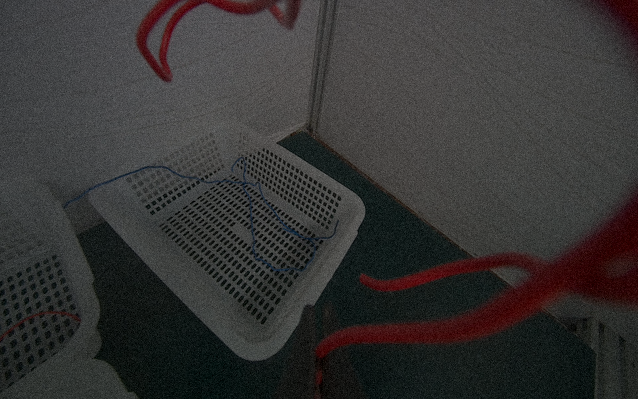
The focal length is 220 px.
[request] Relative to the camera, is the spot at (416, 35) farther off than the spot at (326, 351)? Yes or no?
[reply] yes
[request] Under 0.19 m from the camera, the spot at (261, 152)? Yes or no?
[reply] no
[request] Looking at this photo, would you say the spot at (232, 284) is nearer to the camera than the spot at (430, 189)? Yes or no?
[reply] yes
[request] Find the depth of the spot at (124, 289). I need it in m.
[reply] roughly 0.337 m
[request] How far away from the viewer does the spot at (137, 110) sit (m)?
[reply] roughly 0.357 m
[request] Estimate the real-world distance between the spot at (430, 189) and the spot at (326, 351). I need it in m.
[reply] roughly 0.531 m
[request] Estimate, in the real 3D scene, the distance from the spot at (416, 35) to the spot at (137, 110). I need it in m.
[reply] roughly 0.500 m
